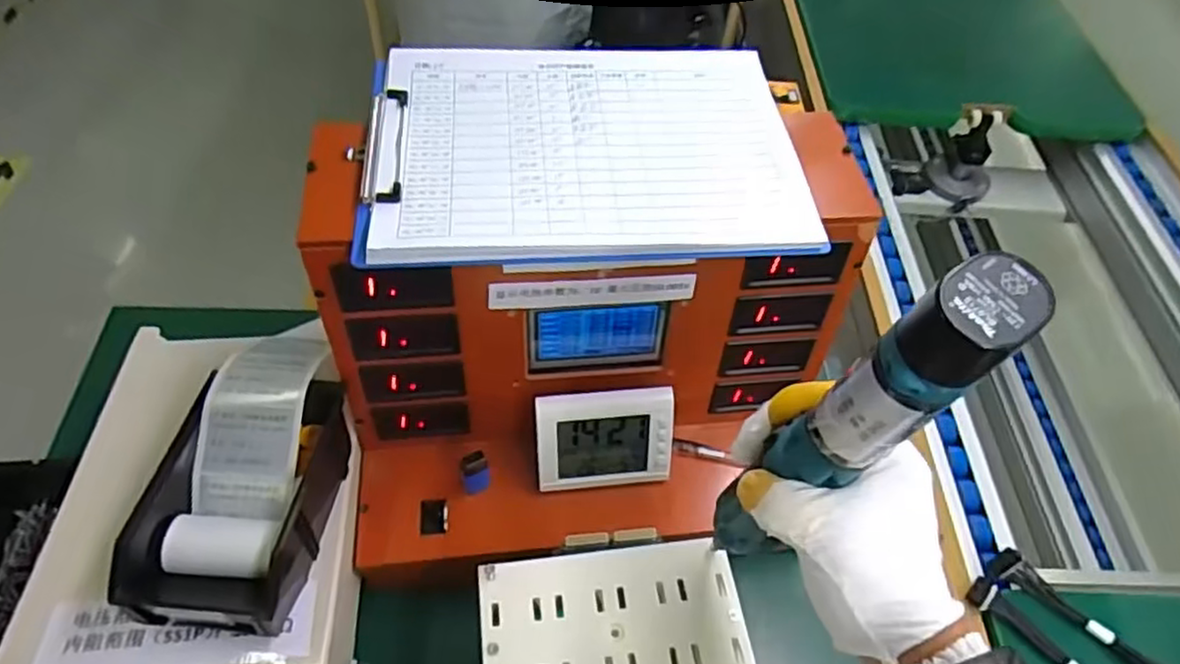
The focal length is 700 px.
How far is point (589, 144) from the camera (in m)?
0.502
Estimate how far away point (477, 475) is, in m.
0.556
